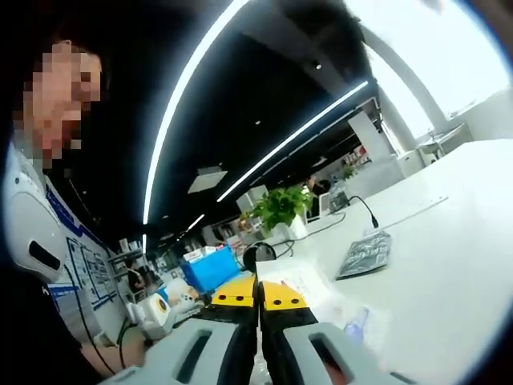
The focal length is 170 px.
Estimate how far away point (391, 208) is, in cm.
49.4
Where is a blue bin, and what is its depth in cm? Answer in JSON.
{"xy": [207, 273], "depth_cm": 63.9}
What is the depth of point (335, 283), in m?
0.294
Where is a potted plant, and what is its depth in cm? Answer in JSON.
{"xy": [282, 206], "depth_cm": 90.7}
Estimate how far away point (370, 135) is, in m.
4.279
